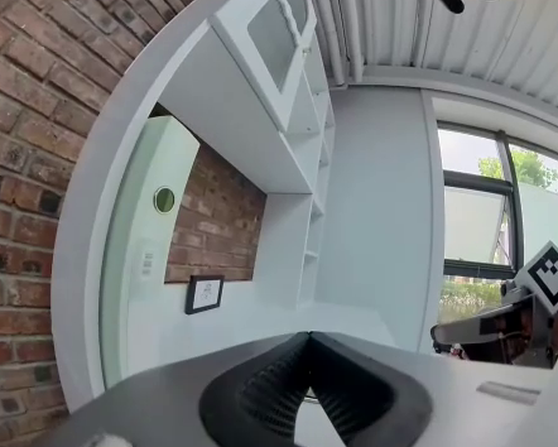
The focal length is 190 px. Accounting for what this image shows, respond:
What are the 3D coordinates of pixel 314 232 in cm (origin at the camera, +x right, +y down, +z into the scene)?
(20.3, 5.3, 106.7)

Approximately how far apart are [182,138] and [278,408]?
0.255 m

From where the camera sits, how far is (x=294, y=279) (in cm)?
77.3

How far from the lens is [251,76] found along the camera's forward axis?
0.320 metres

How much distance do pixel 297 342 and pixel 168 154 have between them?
214 mm

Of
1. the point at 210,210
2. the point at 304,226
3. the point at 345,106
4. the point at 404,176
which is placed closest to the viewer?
the point at 210,210

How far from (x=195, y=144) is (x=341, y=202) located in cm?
128.4

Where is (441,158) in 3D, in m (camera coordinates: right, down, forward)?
(1.278, -0.566, 1.176)

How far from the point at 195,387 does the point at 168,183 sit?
199mm

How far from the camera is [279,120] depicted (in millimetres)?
432

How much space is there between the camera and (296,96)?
0.701 m

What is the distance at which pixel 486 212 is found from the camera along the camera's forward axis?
1.185 metres

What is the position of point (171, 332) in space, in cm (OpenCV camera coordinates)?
(-24.3, 22.9, 35.8)

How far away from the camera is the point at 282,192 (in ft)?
2.932

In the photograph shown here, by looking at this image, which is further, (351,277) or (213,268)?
(351,277)

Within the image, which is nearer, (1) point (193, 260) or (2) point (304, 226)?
(1) point (193, 260)

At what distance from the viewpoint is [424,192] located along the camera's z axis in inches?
46.06

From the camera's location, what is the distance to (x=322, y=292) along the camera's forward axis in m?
1.260

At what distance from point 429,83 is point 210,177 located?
210.9 cm

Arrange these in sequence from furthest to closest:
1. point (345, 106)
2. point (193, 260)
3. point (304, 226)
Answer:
point (345, 106) > point (304, 226) > point (193, 260)

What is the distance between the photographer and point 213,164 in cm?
69.9

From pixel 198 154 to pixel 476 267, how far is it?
2.084 metres

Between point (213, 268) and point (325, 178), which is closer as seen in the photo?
point (213, 268)
